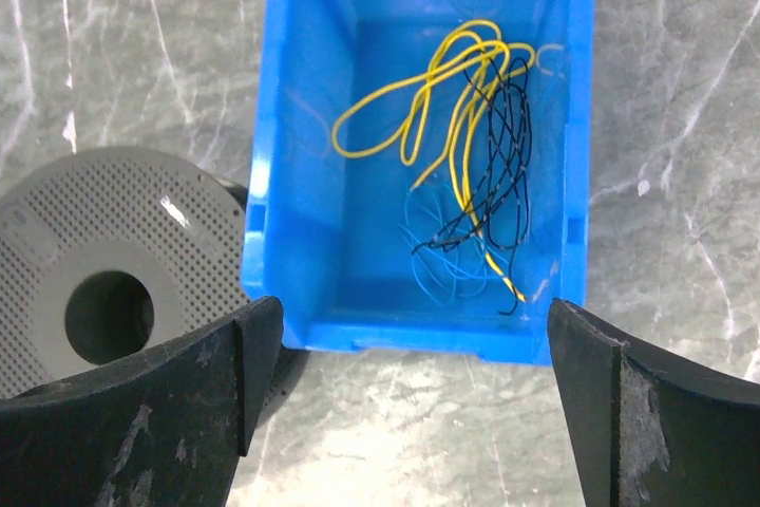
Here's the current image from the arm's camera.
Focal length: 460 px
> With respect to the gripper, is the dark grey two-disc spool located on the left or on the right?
Confirmed: left.
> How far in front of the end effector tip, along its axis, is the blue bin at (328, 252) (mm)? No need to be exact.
104 mm from the fingertips.
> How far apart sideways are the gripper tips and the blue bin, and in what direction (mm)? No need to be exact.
Best guess: 60 mm to the left.
